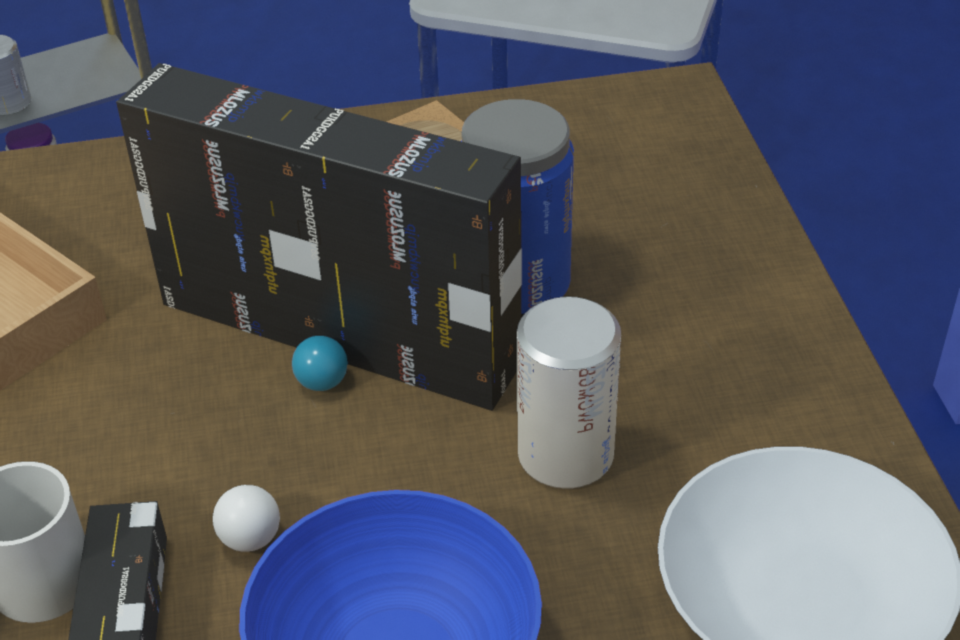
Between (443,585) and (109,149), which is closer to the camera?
(443,585)

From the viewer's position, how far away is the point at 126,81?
2421 mm

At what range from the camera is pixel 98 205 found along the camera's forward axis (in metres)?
1.220

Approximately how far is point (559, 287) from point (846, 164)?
163.8cm

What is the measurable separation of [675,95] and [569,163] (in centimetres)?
31.7

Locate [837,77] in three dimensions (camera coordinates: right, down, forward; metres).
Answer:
(0.692, -0.469, 2.808)

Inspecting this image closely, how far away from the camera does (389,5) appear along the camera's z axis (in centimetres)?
303.8

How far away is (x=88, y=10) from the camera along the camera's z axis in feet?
10.010

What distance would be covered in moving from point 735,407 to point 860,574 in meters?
0.162

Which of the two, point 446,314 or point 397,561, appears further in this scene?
point 446,314

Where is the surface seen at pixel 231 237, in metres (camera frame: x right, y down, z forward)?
(-0.178, -0.059, 1.037)

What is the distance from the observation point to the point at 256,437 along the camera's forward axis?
102.4 centimetres

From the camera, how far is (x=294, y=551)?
2.936 ft

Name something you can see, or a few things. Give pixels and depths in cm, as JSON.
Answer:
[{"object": "ball", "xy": [319, 363], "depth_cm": 102.8}, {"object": "can", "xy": [567, 391], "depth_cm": 91.3}]

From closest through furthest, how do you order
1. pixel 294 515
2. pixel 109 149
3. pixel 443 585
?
pixel 443 585 < pixel 294 515 < pixel 109 149

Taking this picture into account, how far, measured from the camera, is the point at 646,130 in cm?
128.0

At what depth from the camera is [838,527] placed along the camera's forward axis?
37.14 inches

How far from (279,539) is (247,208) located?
24.8 cm
